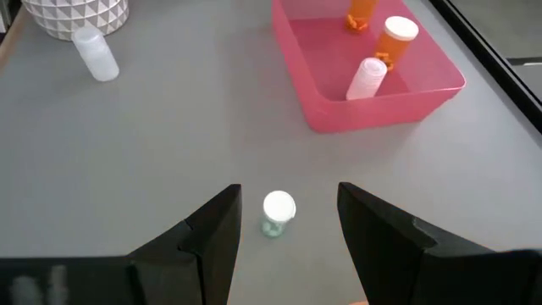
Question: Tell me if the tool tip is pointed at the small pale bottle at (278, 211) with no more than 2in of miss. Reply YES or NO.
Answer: NO

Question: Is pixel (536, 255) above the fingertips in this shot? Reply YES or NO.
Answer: NO.

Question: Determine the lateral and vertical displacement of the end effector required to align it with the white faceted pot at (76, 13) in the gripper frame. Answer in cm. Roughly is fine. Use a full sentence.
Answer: To center the white faceted pot at (76, 13) on the tool axis, the gripper moves 27cm left and 10cm up.

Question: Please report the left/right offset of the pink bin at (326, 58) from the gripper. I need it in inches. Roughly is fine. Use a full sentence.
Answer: Lining my fingers up with the pink bin at (326, 58) takes a sideways move of 3in right.

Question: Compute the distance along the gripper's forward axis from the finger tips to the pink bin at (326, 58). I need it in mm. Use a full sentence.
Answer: Counting only the direction the gripper points, the pink bin at (326, 58) is ahead of the jaw tips by 342mm.

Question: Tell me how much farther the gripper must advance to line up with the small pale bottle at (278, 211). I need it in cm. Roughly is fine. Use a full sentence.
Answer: Along the tool axis, the small pale bottle at (278, 211) sits beyond the tool tip by 9cm.

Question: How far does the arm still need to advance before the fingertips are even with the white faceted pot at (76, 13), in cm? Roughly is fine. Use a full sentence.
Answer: The axial distance from the jaws to the white faceted pot at (76, 13) is 30cm.

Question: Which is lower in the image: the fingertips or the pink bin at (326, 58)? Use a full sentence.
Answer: In the image, the fingertips appear lower than the pink bin at (326, 58).

